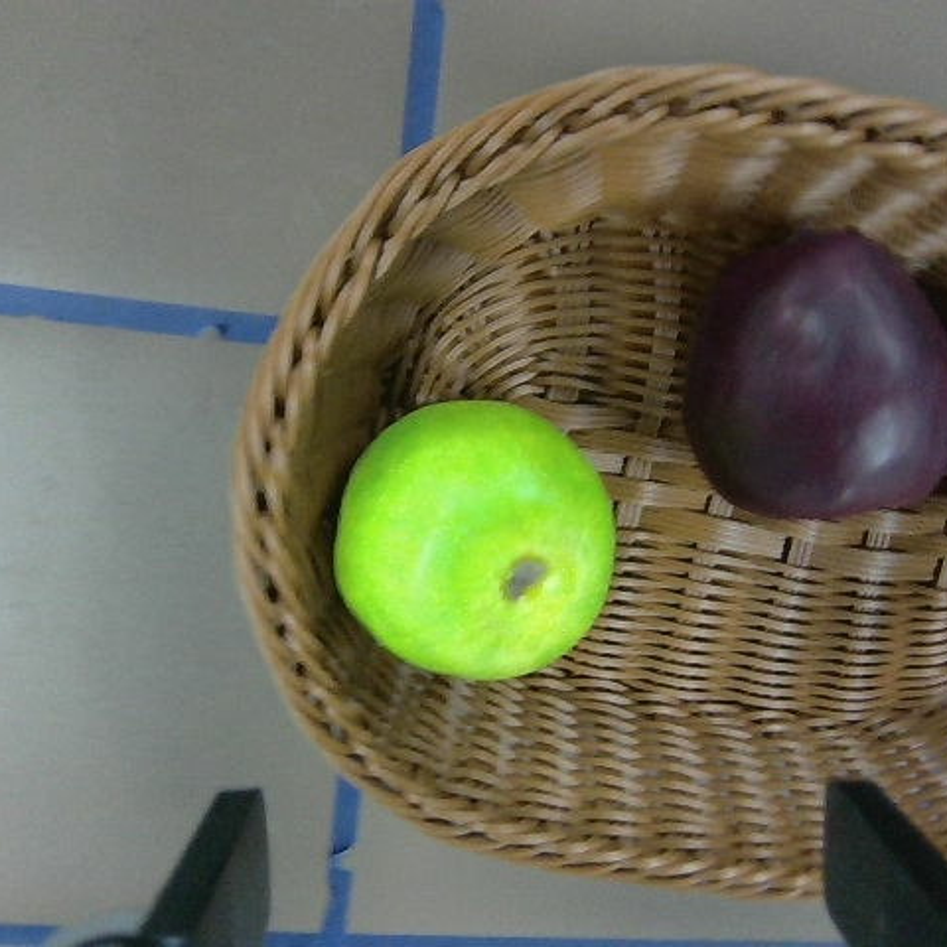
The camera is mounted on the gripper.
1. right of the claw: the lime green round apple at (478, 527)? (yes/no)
No.
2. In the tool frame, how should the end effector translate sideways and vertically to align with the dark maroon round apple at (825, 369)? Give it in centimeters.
Right by 8.3cm, then up by 7.5cm.
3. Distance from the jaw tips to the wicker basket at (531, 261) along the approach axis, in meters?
Around 0.146m.
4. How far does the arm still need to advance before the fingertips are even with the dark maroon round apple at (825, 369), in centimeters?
Around 9.6cm.
